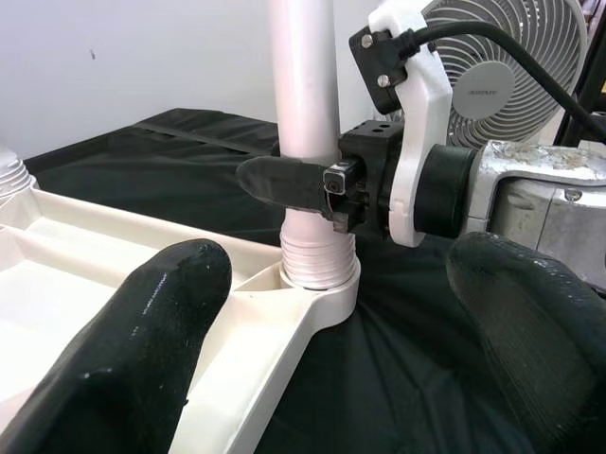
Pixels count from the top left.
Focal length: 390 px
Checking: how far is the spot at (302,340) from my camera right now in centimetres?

Seen from the camera, the spot at (302,340) lies at a depth of 24.1 cm.

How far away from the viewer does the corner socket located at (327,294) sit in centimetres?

The camera sees the corner socket located at (327,294) at a depth of 25.5 cm.

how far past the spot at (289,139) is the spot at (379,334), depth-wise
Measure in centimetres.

The front-to-back separation from the spot at (289,139) back to the spot at (379,334) is 4.5 cm.

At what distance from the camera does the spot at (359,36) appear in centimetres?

Seen from the camera, the spot at (359,36) lies at a depth of 17.5 cm.

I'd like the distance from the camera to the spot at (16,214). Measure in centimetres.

In this image, the depth of the spot at (16,214) is roughly 33.0 cm.

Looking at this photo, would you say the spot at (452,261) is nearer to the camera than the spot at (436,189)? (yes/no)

Yes

